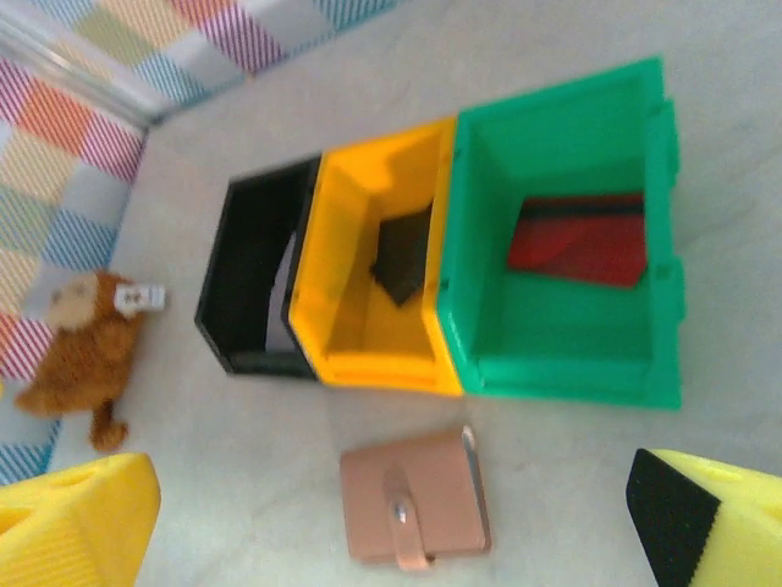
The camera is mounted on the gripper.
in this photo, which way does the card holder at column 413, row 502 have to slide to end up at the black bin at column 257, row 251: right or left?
Left
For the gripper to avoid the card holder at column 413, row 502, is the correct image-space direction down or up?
Up
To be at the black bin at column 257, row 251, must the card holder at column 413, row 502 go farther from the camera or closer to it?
Farther
